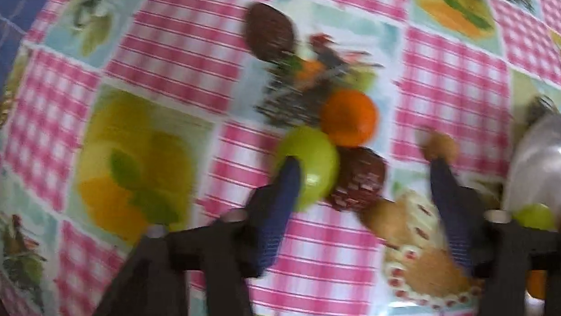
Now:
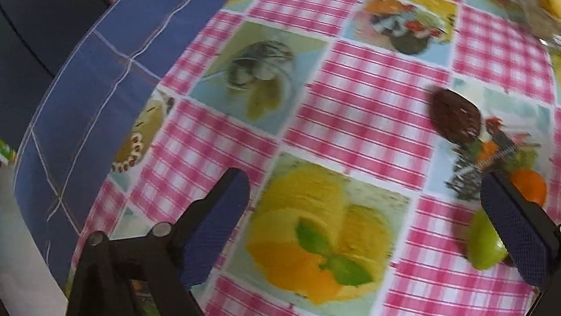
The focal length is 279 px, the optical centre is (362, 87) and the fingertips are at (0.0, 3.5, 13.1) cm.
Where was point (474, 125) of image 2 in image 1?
[280, 36]
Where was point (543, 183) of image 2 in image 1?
[375, 107]
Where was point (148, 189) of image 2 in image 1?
[13, 143]
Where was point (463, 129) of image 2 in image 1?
[266, 41]
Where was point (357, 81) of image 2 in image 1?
[178, 5]
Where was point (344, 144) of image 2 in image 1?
[156, 70]
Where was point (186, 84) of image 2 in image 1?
[42, 34]
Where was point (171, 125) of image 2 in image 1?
[29, 76]
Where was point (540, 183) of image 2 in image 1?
[367, 105]
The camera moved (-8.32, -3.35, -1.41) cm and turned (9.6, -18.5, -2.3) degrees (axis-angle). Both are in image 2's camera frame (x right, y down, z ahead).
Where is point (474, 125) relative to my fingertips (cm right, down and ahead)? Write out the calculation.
Same point in image 1: (280, 36)
Lens distortion: too large to triangulate
Depth by eye ≈ 20.9 cm
Right of the camera ≈ 9.0 cm
Down from the camera ≈ 3.0 cm
Offset = (right, down, depth) - fingertips = (9.0, 3.0, 20.9) - (0.0, 3.5, 13.1) = (9.0, -0.5, 7.8) cm
If I closed now, would that point be between the fingertips? no
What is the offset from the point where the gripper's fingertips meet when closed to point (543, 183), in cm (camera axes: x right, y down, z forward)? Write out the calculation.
Same point in image 1: (375, 107)
Lens distortion: too large to triangulate
Depth by eye ≈ 17.9 cm
Right of the camera ≈ 14.5 cm
Down from the camera ≈ 7.6 cm
Offset = (right, down, depth) - fingertips = (14.5, 7.6, 17.9) - (0.0, 3.5, 13.1) = (14.5, 4.1, 4.8) cm
If I closed now, would that point be between the fingertips? no
